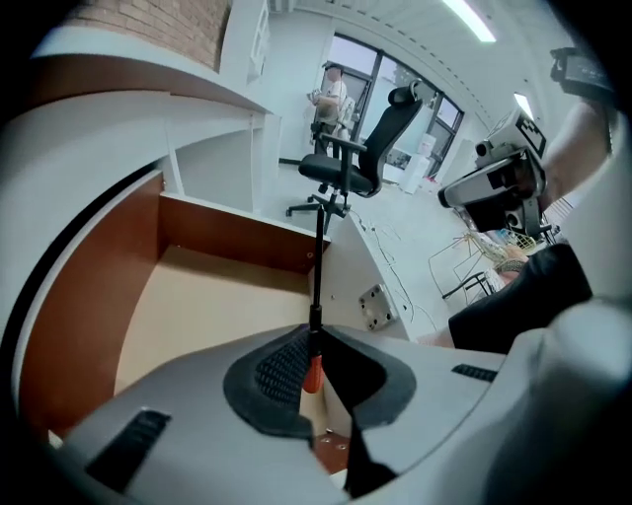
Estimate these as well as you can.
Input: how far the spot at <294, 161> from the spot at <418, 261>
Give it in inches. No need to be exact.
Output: 102
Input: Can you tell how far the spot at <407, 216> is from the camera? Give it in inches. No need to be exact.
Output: 71
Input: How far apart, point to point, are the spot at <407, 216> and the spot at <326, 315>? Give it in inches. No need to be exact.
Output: 83
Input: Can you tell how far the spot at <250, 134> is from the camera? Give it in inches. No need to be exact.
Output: 20
